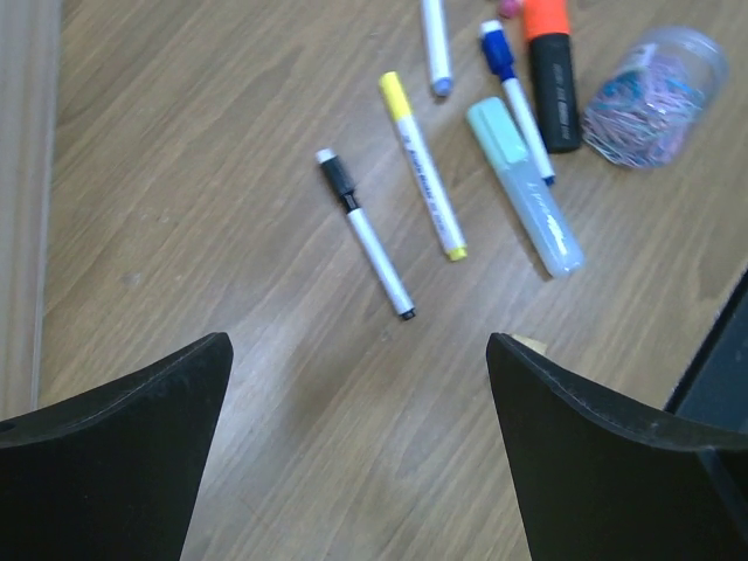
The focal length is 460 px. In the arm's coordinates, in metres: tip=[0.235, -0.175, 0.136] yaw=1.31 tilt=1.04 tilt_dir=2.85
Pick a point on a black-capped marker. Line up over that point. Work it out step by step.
Black-capped marker: at (366, 234)
Spot straight below the gripper: (354, 352)
Error right in the picture ~ 0.006 m
Error up in the picture ~ 0.068 m
Picture right, in the arm's axes = (cos(yaw), sin(yaw)) = (cos(1.31), sin(1.31)) = (0.258, 0.966)
Picture up, in the arm's axes = (-sin(yaw), cos(yaw)) = (-0.966, 0.258)
Move = error right * picture right + error up * picture up = 0.006 * (0.258, 0.966) + 0.068 * (-0.966, 0.258) = (-0.064, 0.023) m
Target = tip + move = (0.235, -0.175) + (-0.064, 0.023) = (0.171, -0.152) m
Distance to move = sqrt((-0.064)**2 + 0.023**2) = 0.068 m
Already lined up (within 0.02 m)? 0.068 >= 0.02, so no
